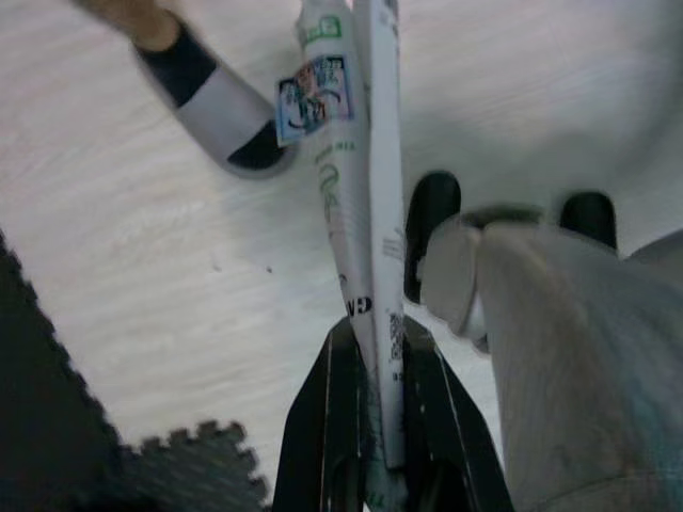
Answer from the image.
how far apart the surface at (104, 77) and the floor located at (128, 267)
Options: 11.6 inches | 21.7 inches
11.6 inches
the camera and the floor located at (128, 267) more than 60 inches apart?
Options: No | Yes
No
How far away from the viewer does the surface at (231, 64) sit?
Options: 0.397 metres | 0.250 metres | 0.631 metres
0.631 metres
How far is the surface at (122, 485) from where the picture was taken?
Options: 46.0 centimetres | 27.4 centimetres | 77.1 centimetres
77.1 centimetres
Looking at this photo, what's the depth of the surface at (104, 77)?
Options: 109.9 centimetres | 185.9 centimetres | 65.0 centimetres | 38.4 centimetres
65.0 centimetres
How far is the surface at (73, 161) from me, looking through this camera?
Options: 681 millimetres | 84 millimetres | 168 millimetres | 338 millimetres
681 millimetres
